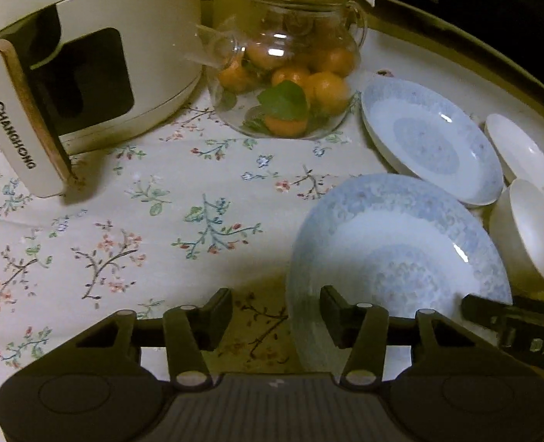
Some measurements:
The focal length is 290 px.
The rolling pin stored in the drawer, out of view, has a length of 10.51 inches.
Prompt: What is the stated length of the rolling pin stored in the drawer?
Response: The rolling pin is stated to be 10.51 inches long.

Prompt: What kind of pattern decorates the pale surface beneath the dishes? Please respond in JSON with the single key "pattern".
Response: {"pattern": "floral"}

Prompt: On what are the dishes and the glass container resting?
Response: A tabletop

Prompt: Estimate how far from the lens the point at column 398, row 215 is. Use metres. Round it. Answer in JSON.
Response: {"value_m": 0.21}

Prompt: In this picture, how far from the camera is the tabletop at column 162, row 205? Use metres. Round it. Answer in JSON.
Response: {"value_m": 0.19}

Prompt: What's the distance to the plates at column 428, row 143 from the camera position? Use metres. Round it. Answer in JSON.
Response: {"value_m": 0.27}

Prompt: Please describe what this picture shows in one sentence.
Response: The picture shows black gripper fingers in front of a pale blue dish, with other dishes and a clear glass container of orange fruit nearby.

